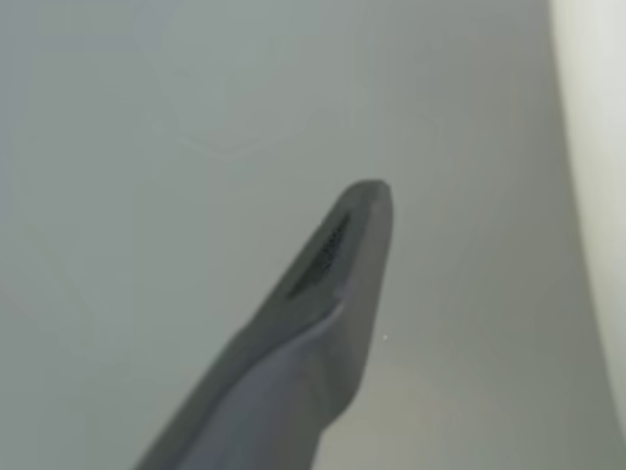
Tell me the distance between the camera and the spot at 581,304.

20.1cm

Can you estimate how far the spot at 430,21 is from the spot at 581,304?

9.7cm

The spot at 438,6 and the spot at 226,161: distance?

8.0cm

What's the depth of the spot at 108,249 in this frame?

24.1cm

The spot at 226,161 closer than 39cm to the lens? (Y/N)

Y

